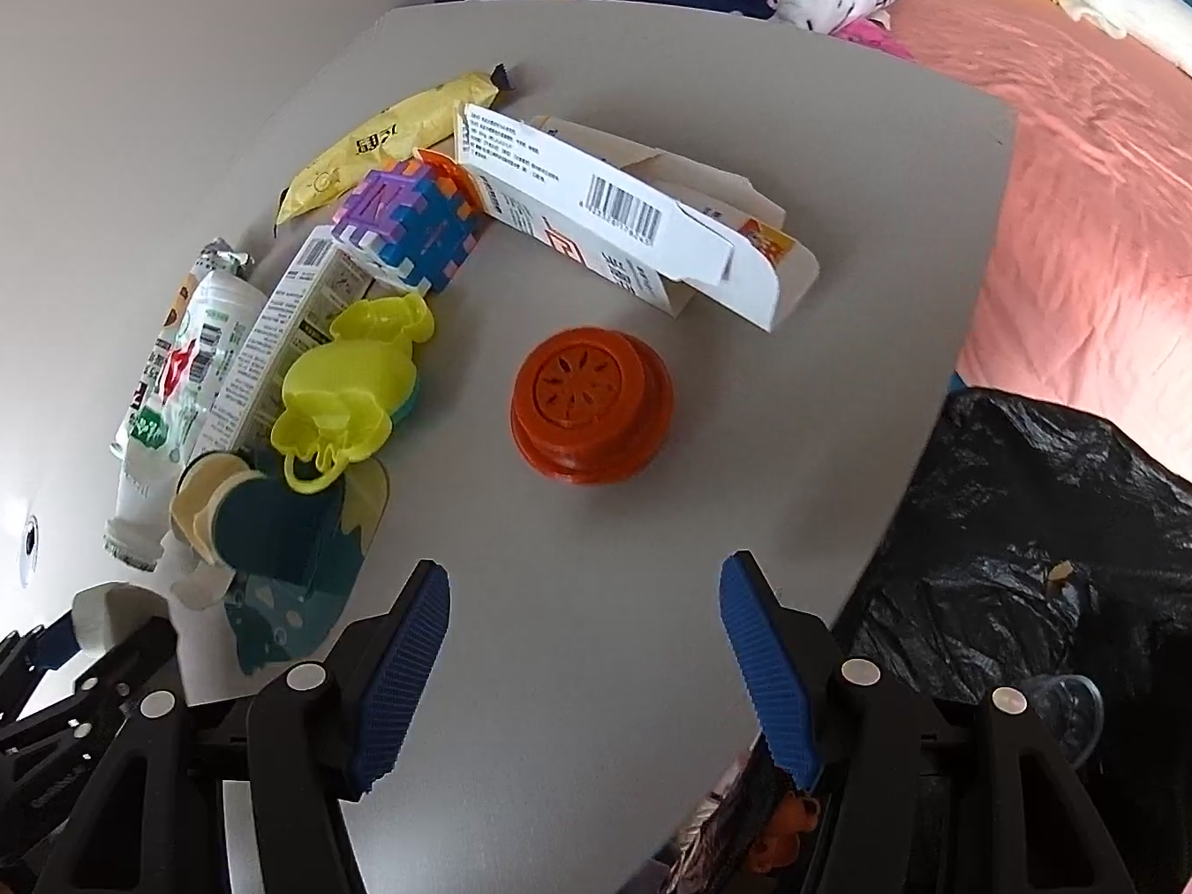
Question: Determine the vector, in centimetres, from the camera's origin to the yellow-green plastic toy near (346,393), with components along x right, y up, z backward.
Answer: -7.5, 1.2, -15.9

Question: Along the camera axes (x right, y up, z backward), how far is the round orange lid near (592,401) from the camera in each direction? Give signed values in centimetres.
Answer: 0.2, 0.8, -13.5

